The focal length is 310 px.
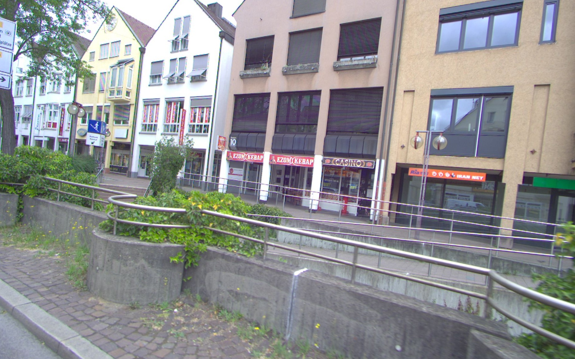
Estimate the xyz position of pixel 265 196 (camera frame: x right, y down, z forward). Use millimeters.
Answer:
(-1306, 962, 18205)

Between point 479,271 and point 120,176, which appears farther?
point 120,176

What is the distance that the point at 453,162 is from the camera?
13407mm

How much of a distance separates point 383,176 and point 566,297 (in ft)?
26.9

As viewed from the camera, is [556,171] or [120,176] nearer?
[556,171]

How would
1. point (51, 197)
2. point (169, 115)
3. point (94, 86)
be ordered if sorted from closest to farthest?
point (51, 197) → point (169, 115) → point (94, 86)

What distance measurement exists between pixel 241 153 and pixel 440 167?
1110cm

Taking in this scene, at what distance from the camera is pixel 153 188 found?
66.3 ft

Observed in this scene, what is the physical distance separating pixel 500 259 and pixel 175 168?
17393 millimetres

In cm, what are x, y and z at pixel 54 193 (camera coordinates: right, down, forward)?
(-415, 24, 556)

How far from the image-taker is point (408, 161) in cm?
1423

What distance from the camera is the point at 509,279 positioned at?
8.86 m

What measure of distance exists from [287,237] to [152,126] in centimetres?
2250

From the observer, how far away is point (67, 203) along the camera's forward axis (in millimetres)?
5537

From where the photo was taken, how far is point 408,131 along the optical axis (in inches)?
569

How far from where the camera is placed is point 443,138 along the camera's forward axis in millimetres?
11620

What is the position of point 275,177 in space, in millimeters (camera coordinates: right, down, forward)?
(-885, -109, 23984)

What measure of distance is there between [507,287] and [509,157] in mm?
6427

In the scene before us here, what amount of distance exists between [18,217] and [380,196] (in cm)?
1303

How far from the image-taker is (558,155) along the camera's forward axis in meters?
11.6

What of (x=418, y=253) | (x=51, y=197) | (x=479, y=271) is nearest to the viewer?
(x=51, y=197)

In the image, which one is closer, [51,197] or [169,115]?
[51,197]

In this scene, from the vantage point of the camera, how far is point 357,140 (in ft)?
51.2
